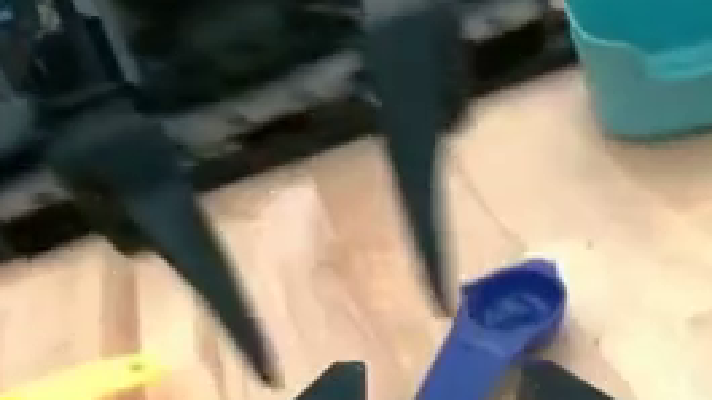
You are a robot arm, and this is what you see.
Of the spot at (x=98, y=140) and the spot at (x=683, y=261), the more remote from the camera is the spot at (x=683, y=261).
In this photo, of the spot at (x=417, y=28) and the spot at (x=487, y=293), the one closer to the camera is the spot at (x=417, y=28).
The camera is separated from the spot at (x=656, y=304) by 44.8 centimeters.
The scene depth at the spot at (x=159, y=326) is 53.7 centimeters.
The camera sees the spot at (x=707, y=312) at a depth of 43.3 centimeters.
Measured in 3D, the distance from the spot at (x=656, y=304) to the spot at (x=707, y=312) is 2.5 centimeters.
